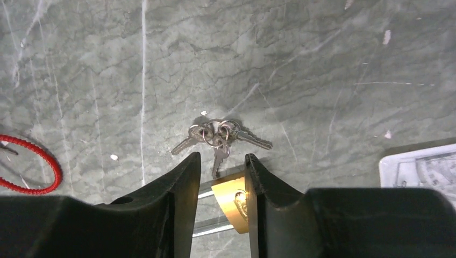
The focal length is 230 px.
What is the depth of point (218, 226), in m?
0.226
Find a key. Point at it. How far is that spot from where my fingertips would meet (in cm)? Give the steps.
Where the fingertips would meet: pixel (223, 157), depth: about 14.9 cm
Key: pixel (238, 134), depth: about 18.2 cm
Ahead = object depth - fingertip depth = 18.2 - 14.9 = 3.3 cm
Right of the fingertips: about 1.1 cm
Down from the fingertips: about -1.3 cm
Total distance = sqrt(ahead^2 + right^2 + down^2) = sqrt(3.3^2 + 1.1^2 + (-1.3)^2) = 3.7 cm
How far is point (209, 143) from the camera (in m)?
0.189
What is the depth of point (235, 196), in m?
0.189
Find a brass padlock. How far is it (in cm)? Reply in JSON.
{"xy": [228, 186], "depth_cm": 18.8}
